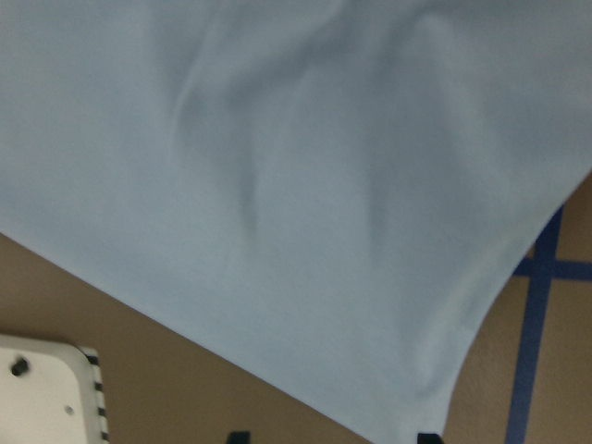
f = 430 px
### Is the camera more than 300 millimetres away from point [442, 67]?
no

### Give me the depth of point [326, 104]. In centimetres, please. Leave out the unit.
21.6

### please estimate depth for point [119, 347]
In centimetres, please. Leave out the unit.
27.3

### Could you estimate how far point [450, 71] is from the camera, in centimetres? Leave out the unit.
20.0

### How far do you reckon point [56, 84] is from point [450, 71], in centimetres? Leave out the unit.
21.4

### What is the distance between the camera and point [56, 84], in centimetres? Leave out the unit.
24.4

